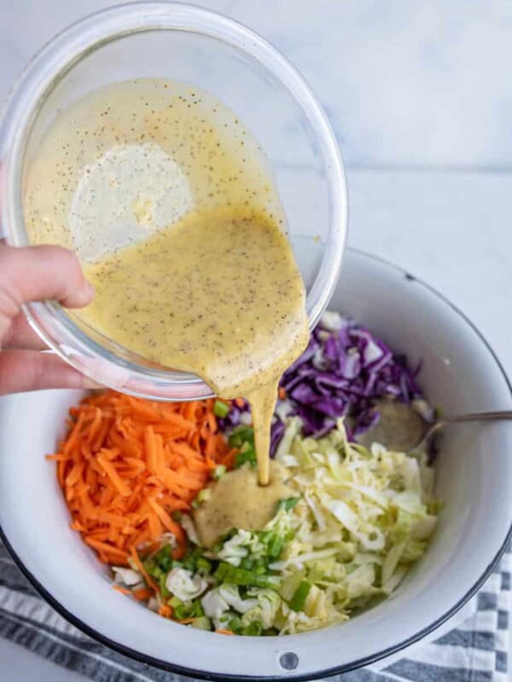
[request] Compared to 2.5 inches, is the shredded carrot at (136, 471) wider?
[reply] Yes.
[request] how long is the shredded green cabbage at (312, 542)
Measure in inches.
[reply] 5.6 inches.
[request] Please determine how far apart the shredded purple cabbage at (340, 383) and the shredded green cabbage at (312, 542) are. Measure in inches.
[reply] 4.0 inches.
